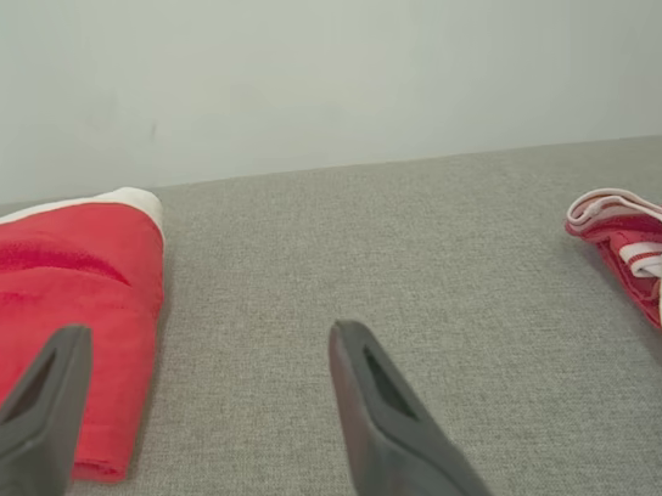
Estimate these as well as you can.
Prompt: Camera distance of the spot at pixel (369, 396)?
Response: About 9.0cm from the camera.

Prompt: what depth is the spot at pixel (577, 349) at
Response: Maybe 26.0cm.

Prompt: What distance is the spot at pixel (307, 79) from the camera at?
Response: About 60.7cm from the camera.

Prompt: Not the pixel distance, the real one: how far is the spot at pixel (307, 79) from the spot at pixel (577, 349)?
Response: About 42.3cm apart.

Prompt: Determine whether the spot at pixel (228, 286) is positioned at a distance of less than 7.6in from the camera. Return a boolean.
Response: False

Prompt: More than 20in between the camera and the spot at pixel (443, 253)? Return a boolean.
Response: False

